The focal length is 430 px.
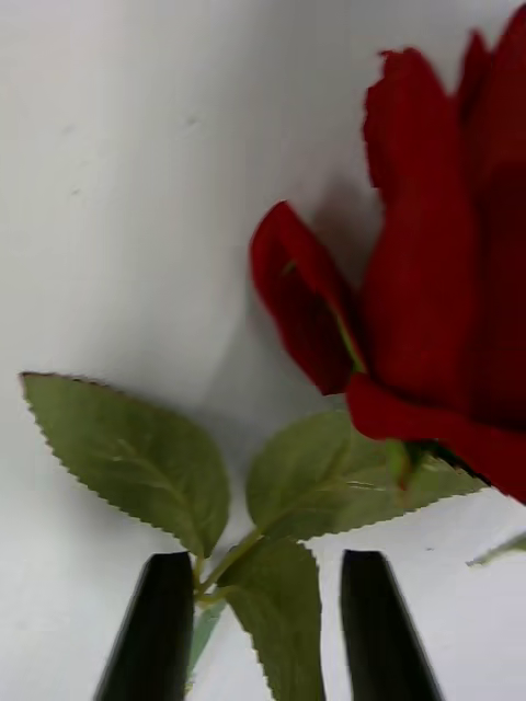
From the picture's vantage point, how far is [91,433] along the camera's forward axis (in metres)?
0.09

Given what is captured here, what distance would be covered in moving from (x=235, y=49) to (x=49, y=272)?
0.168 feet

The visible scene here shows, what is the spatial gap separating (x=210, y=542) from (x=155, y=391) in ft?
0.14

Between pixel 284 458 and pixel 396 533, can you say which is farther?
pixel 396 533

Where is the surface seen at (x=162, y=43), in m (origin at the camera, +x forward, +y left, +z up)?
(0.070, 0.016, 0.051)

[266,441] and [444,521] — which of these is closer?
[266,441]

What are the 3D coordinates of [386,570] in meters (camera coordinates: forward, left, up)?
(0.090, -0.027, -0.046)

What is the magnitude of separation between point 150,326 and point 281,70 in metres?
0.05

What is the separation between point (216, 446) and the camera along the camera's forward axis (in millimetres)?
103

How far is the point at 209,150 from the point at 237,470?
7.2 centimetres

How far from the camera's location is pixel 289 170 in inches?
3.26

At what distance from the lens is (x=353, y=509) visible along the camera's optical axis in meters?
0.11

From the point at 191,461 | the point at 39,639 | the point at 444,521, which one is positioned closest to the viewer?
the point at 191,461

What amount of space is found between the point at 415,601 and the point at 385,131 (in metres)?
0.16

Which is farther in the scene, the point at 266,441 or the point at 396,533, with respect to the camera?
the point at 396,533

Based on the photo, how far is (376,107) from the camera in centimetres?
7.8

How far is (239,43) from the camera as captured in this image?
72mm

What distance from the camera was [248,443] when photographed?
0.347ft

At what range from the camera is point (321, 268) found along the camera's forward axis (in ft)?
0.28

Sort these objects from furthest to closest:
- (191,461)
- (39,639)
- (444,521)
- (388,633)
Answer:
(444,521) → (39,639) → (191,461) → (388,633)

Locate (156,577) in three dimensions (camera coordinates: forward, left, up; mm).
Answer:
(85, 20, -45)

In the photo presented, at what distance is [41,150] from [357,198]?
2.35 inches

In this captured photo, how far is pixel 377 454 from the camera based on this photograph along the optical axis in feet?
0.34
